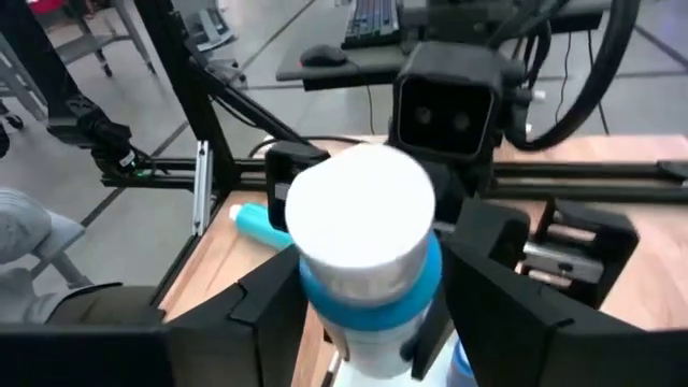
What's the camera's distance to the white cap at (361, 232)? 0.065 m
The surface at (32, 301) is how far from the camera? 0.733 m
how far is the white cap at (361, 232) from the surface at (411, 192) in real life 0.013 m
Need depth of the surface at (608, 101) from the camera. 2.254 m
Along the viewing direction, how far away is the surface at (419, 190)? 0.070 m
